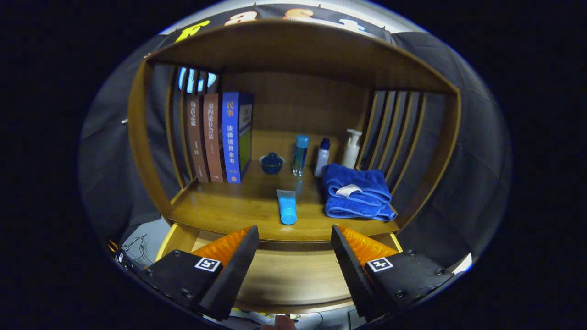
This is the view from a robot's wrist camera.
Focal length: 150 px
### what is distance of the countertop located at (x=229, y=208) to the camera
295 mm

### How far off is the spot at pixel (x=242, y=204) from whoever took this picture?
316 mm

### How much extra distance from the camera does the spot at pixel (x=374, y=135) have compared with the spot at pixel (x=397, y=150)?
126 mm

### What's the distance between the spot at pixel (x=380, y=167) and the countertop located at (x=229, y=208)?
422 mm

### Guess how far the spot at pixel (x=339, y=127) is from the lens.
482 mm

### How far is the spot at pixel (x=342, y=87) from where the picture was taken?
405 mm

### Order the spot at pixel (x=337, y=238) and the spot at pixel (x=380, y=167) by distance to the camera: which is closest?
The spot at pixel (x=337, y=238)

